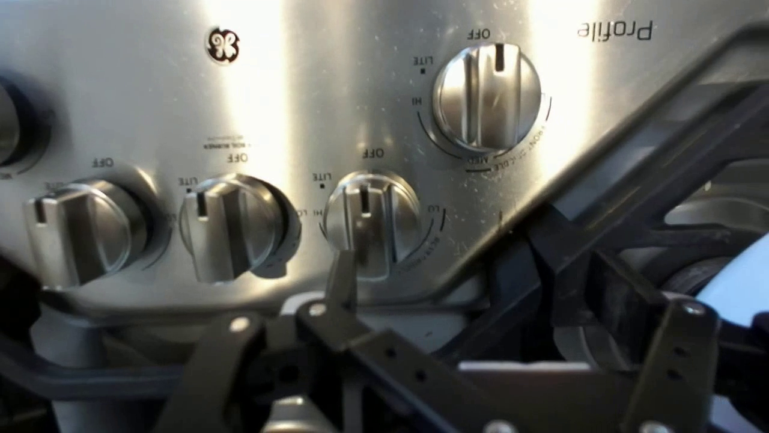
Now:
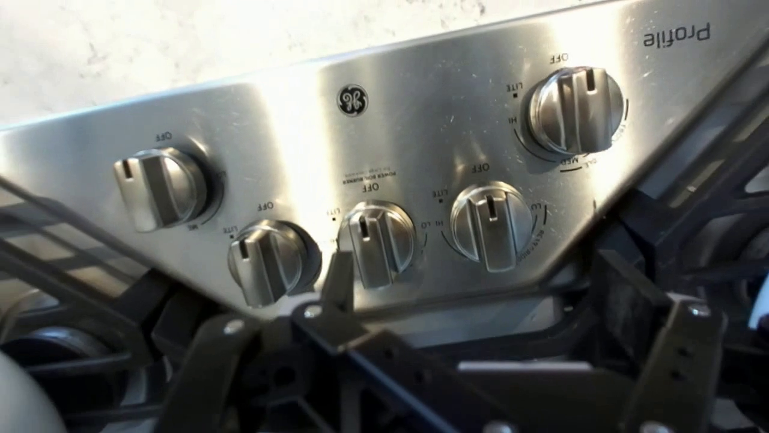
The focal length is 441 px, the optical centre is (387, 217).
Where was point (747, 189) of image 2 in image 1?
[667, 220]
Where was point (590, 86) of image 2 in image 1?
[498, 66]
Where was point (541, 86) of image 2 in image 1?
[448, 62]
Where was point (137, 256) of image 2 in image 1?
out of view
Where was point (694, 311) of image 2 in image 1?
on the gripper
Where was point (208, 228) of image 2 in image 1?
[26, 180]
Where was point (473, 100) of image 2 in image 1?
[373, 69]
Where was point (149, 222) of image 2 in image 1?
out of view
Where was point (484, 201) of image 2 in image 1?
[357, 190]
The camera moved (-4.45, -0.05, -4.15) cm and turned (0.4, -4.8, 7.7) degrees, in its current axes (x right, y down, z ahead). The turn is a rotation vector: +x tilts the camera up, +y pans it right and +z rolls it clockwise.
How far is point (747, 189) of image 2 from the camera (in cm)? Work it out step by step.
Match in image 1: (667, 220)
Lens distortion: small
Without the rotation = (667, 220) rotated by (-0.4, 4.8, -7.7) degrees = (720, 181)
Shift in x = 720 - 747 = -27 px
Pixels from centre = 720 - 387 = 333 px
Depth = (focal length · move right - pixels from centre · move ahead) / shift = (441 · (-4.45) - 333 · (-4.15)) / (-27) = (-1962.45 - (-1381.95)) / (-27) = -580.5 / (-27) = 21.5 cm
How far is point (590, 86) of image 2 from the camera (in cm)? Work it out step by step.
Match in image 1: (498, 66)
Lens distortion: small
Without the rotation = (498, 66) rotated by (-0.4, 4.8, -7.7) degrees = (516, 50)
Shift in x = 516 - 590 = -74 px
Pixels from centre = 516 - 387 = 129 px
Depth = (focal length · move right - pixels from centre · move ahead) / shift = (441 · (-4.45) - 129 · (-4.15)) / (-74) = (-1962.45 - (-535.35)) / (-74) = -1427.1 / (-74) = 19.3 cm
